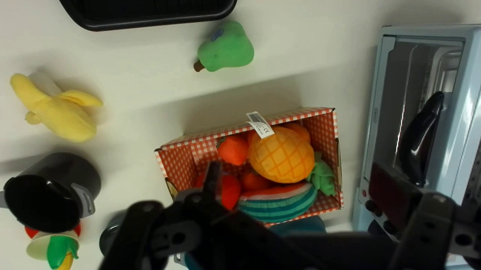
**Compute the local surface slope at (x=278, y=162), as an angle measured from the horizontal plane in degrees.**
12

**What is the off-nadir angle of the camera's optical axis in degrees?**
23

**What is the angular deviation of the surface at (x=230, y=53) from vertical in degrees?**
65

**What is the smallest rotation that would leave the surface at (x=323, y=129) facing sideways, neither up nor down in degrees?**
12

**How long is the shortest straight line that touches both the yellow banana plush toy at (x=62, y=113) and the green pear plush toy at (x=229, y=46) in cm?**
15.9

